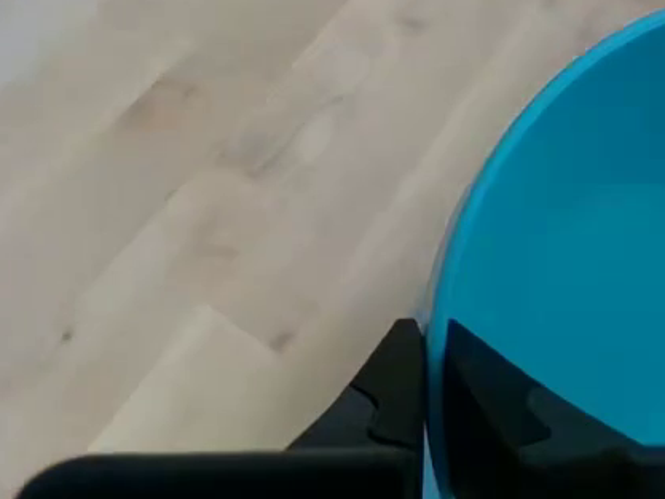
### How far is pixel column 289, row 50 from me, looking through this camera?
30.8 cm, roughly.

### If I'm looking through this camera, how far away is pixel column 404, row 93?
I'd say 31.9 cm.

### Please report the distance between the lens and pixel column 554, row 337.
Close to 13.4 cm.

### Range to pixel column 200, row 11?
About 30.1 cm.

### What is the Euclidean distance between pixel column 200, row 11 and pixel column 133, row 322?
17.9 cm

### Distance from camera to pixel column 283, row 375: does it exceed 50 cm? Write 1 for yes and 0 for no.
0

